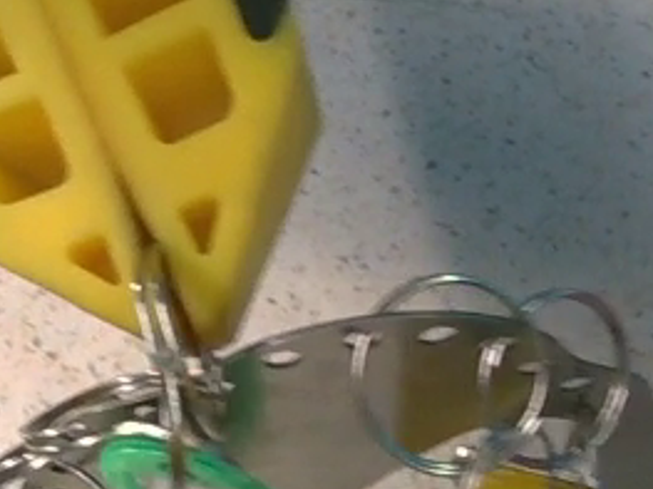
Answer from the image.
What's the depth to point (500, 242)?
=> 32.2 centimetres or so.
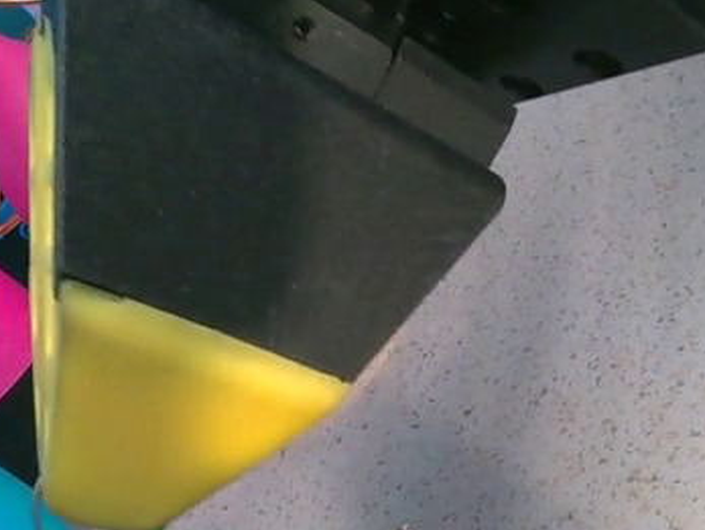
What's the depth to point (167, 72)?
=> 8.5 centimetres or so.
